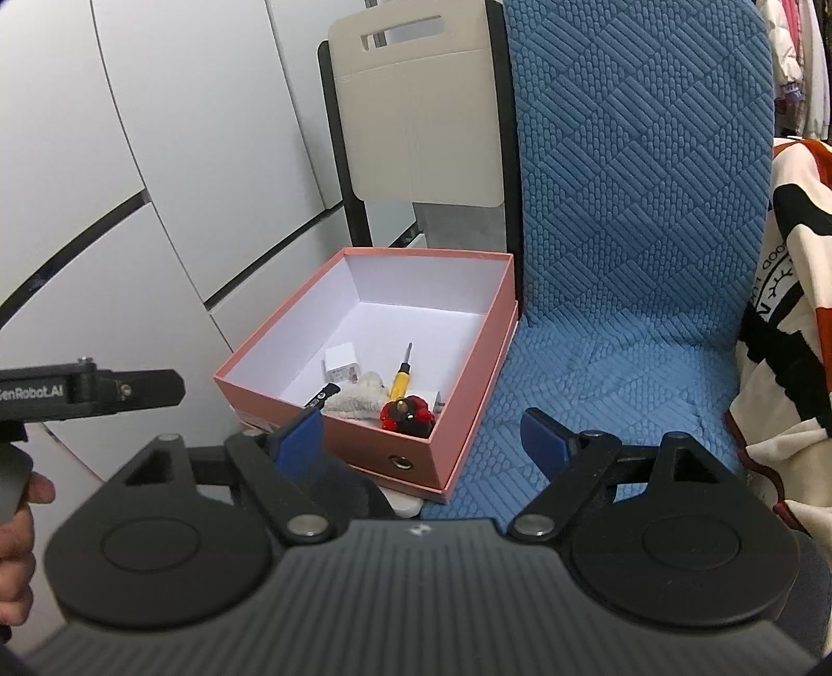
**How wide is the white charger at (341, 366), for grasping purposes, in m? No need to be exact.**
Approximately 0.05 metres.

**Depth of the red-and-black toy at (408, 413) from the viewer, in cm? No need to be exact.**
Approximately 39 centimetres.

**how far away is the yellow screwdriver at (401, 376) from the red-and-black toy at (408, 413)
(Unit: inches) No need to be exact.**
Approximately 5 inches.

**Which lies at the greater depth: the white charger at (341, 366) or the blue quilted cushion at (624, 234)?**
The white charger.

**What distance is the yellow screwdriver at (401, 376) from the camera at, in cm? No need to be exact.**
Approximately 53 centimetres.

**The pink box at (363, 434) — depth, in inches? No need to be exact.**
Approximately 14 inches.

